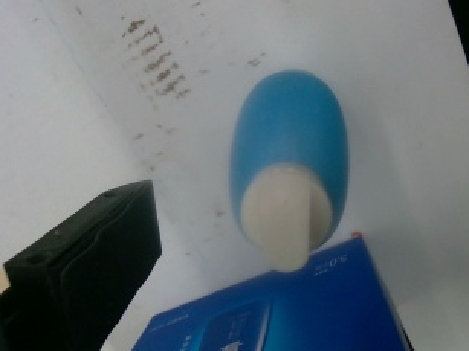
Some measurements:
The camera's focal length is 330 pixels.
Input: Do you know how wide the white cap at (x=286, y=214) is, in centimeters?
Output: 3.1 centimeters
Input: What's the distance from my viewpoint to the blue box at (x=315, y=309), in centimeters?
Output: 25.7 centimeters
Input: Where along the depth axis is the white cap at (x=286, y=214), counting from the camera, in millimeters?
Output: 111 millimeters
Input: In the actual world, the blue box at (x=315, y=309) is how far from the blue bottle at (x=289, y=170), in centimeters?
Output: 17.8 centimeters
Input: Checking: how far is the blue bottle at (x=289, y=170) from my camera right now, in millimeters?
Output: 118 millimeters
